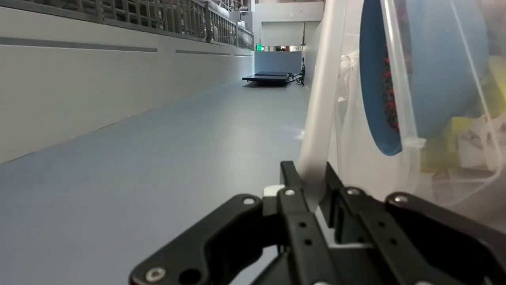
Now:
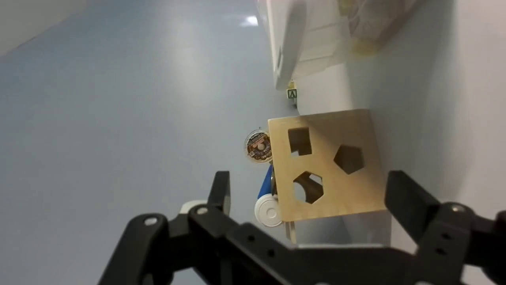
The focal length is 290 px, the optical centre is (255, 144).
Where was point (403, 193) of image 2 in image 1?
on the gripper
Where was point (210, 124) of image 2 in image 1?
hidden
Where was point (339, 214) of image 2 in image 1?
out of view
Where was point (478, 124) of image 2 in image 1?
out of view
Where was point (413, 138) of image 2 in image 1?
out of view
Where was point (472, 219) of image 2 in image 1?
on the gripper
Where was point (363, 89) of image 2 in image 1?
hidden
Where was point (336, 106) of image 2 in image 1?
hidden
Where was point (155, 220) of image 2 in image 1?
on the gripper
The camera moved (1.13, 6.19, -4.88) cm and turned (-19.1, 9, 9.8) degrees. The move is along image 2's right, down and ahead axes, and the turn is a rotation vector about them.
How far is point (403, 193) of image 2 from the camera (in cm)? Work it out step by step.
Same point in image 1: it moves with the camera, so can't triangulate
Estimated depth ≈ 14.1 cm
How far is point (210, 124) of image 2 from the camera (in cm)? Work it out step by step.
Same point in image 1: hidden, so can't triangulate
Estimated depth ≈ 107.1 cm
